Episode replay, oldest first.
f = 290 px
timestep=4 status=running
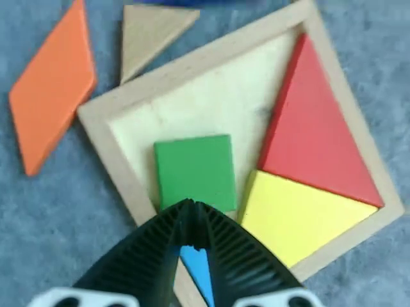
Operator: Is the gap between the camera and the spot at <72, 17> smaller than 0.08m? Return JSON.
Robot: {"estimate": false}
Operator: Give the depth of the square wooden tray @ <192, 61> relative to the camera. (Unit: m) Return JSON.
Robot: {"estimate_m": 0.132}
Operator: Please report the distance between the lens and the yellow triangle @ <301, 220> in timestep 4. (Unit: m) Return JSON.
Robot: {"estimate_m": 0.141}
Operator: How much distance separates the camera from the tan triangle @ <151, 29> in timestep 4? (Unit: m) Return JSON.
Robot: {"estimate_m": 0.129}
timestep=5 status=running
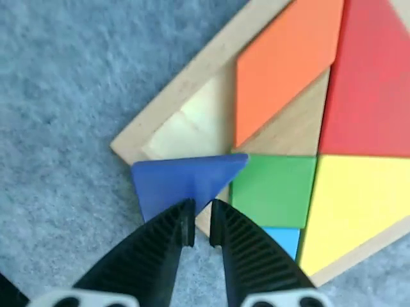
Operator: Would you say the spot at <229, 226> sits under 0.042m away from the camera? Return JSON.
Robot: {"estimate": false}
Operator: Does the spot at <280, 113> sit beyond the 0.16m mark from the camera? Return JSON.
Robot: {"estimate": false}
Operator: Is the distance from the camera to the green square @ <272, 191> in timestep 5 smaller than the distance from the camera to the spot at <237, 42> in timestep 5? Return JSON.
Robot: {"estimate": false}
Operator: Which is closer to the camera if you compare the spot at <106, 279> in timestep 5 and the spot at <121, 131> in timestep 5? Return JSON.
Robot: {"estimate": "spot at <106, 279> in timestep 5"}
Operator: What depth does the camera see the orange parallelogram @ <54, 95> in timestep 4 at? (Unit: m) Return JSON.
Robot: {"estimate_m": 0.123}
